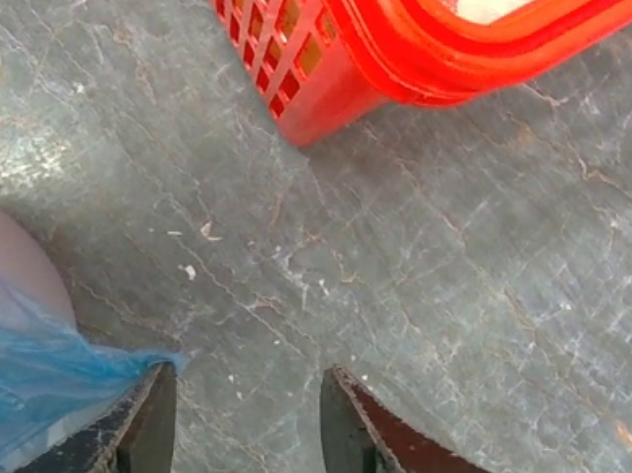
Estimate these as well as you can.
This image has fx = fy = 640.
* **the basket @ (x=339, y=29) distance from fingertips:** 8.2 centimetres.
